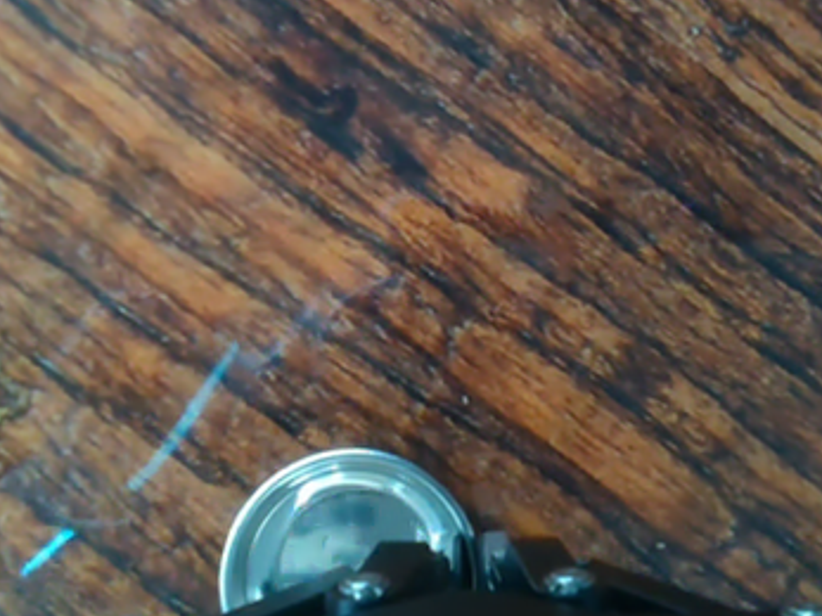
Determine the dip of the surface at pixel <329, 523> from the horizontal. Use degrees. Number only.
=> 22
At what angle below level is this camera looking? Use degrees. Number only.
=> 85
